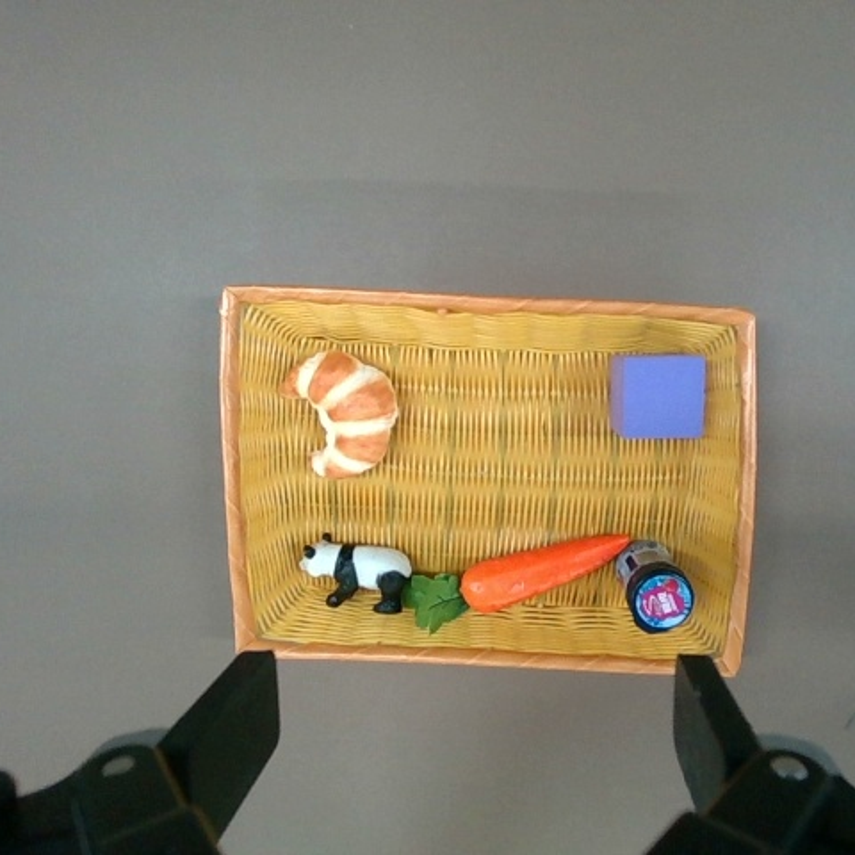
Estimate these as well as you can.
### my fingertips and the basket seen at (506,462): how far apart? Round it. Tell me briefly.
From the end effector fingertips to the basket seen at (506,462) it is 42 cm.

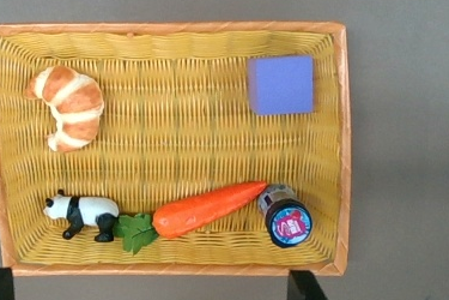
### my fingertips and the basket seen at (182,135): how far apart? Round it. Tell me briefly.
From the end effector fingertips to the basket seen at (182,135) it is 41 cm.

